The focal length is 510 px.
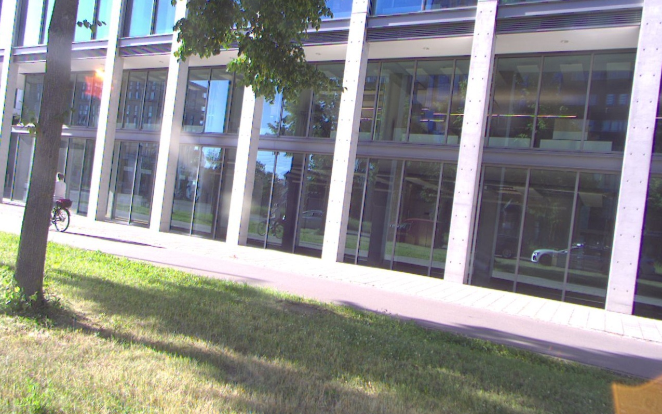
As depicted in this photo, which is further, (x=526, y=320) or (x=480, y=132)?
(x=480, y=132)

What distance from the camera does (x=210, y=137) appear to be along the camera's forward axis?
67.0 ft

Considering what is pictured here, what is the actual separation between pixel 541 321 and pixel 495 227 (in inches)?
227

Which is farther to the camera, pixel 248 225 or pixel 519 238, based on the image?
pixel 248 225

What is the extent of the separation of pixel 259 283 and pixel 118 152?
18603mm

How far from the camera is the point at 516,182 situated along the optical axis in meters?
25.1

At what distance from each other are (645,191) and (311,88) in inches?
374

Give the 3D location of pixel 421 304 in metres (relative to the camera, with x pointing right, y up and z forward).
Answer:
(1.73, -1.82, 9.99)

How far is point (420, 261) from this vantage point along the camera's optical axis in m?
22.4

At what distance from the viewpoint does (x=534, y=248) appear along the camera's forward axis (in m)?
14.9

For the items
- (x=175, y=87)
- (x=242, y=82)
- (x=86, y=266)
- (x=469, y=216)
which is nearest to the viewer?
(x=242, y=82)

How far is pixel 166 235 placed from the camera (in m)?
18.2

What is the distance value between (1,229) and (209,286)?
29.4ft

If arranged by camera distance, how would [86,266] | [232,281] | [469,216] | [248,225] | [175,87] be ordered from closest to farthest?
[86,266] < [232,281] < [469,216] < [248,225] < [175,87]

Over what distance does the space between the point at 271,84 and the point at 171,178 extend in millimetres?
13592

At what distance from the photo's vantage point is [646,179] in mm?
12039

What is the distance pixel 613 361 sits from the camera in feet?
24.3

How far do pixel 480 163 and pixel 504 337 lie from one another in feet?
22.4

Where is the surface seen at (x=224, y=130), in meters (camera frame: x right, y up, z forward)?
(-4.71, 3.22, 22.26)

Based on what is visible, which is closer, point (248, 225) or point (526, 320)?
point (526, 320)

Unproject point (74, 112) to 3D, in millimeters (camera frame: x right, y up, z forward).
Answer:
(-2646, 939, 5124)

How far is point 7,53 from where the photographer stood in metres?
24.4

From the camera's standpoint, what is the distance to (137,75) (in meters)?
23.8
